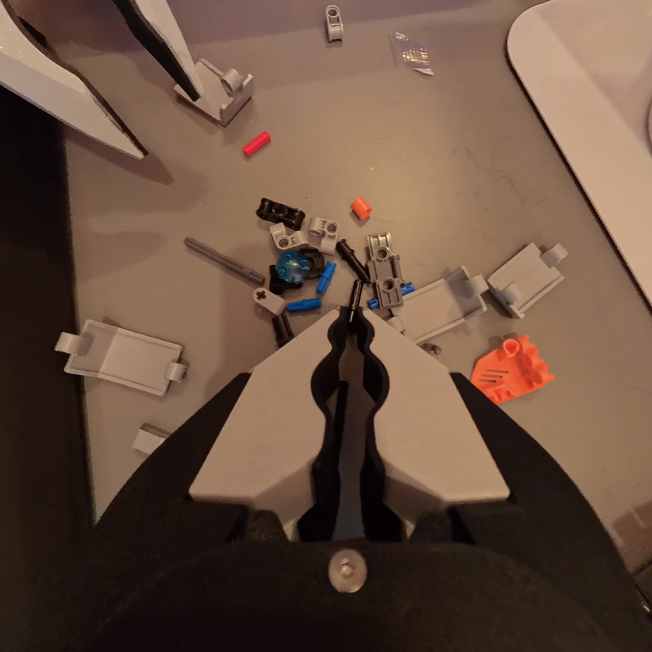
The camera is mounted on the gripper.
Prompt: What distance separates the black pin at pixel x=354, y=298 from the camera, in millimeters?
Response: I'd say 159 mm.

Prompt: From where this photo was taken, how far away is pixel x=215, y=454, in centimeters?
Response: Pixel x=215, y=454 sits about 7.2 cm away.

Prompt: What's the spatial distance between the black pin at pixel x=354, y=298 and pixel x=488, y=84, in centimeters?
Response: Somewhere around 14.7 cm.

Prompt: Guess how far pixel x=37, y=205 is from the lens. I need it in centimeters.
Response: About 16.6 cm from the camera.

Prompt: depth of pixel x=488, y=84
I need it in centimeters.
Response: Its depth is about 18.6 cm.

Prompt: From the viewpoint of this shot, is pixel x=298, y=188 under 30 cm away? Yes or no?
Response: Yes

